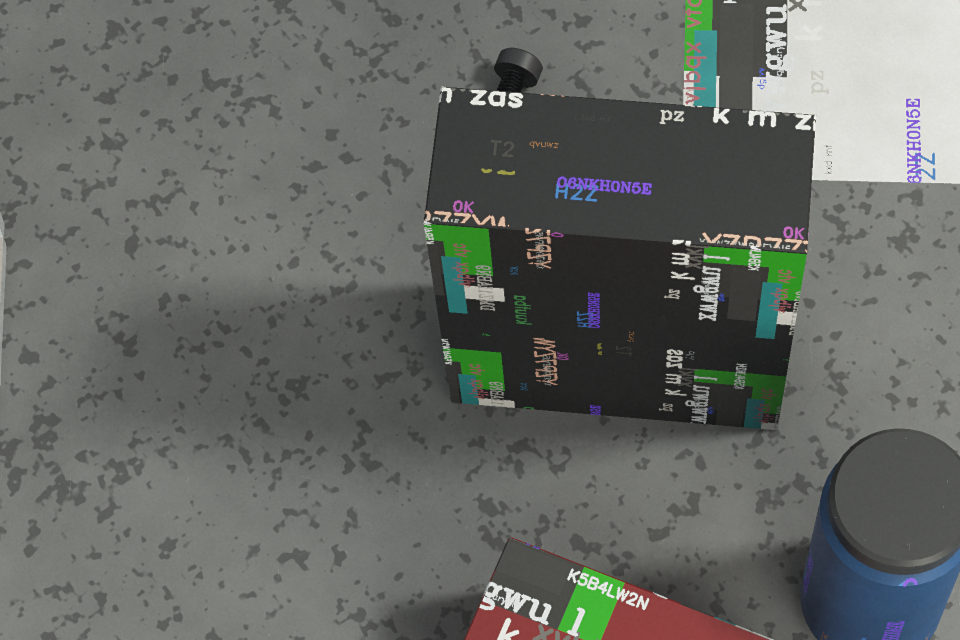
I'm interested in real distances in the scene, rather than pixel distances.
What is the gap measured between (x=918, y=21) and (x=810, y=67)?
2.36 inches

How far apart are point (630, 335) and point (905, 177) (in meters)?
0.210

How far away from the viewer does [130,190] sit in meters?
1.302

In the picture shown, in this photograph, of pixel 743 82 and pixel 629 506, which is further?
pixel 743 82

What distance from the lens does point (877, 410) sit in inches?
48.81

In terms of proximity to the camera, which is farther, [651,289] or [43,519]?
[43,519]

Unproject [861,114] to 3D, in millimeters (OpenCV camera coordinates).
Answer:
(187, -101, 1300)

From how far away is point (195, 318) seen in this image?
127.4 centimetres

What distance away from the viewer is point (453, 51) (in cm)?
132.4

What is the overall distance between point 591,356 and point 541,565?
100 millimetres

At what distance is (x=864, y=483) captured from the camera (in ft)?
3.513

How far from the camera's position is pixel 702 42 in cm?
131.9

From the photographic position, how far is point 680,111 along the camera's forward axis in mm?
1077

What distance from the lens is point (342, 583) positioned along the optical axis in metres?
1.219

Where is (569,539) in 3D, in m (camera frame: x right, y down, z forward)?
(0.041, 0.101, 1.222)

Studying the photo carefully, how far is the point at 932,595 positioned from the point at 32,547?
1.372ft

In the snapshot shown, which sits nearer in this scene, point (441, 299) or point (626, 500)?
point (441, 299)
